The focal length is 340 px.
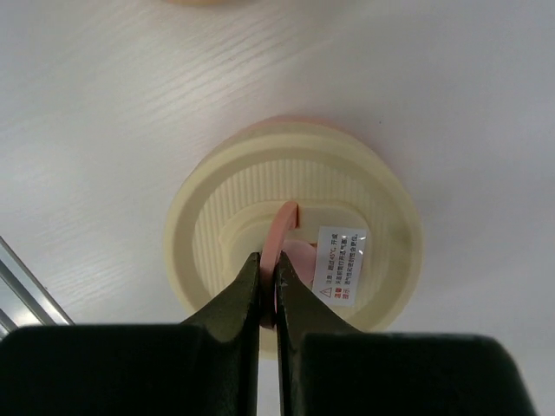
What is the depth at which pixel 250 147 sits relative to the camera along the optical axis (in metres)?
0.132

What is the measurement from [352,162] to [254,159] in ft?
0.127

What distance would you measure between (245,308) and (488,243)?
18.7cm

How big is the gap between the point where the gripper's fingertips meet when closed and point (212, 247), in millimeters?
26

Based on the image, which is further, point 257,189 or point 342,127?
point 342,127

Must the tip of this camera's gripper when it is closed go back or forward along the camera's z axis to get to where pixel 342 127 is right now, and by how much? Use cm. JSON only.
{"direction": "forward", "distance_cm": 3.8}

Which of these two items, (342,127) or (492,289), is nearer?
(342,127)

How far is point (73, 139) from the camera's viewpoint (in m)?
0.197

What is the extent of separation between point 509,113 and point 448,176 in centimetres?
4.4

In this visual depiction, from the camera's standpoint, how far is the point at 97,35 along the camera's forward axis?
17.5cm

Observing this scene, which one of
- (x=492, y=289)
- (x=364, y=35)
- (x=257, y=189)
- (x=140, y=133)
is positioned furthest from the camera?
(x=492, y=289)

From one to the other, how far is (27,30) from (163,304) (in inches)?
7.11

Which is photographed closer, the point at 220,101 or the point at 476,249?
the point at 220,101

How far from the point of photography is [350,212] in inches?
5.64

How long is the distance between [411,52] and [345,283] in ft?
0.395

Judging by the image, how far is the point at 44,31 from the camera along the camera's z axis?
17.5 centimetres

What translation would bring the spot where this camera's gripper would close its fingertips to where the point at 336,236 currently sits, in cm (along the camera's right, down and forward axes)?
(2.9, -0.9, -0.2)

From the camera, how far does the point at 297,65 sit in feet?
0.577

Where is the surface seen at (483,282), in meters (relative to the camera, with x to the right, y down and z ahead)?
(0.135, 0.047, 0.221)

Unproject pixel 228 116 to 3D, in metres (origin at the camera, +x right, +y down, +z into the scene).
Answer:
(-0.027, -0.052, 0.188)

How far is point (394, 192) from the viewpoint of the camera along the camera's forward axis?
5.41 inches

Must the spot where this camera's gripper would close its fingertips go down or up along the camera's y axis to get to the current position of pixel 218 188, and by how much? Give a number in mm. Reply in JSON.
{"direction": "up", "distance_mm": 30}

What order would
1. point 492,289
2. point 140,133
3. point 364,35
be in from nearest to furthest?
point 364,35, point 140,133, point 492,289

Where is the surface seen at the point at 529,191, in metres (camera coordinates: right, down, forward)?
(0.147, -0.012, 0.196)

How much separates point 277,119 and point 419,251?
0.099 m

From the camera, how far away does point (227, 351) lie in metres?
0.045

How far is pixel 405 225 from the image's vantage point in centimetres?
14.2
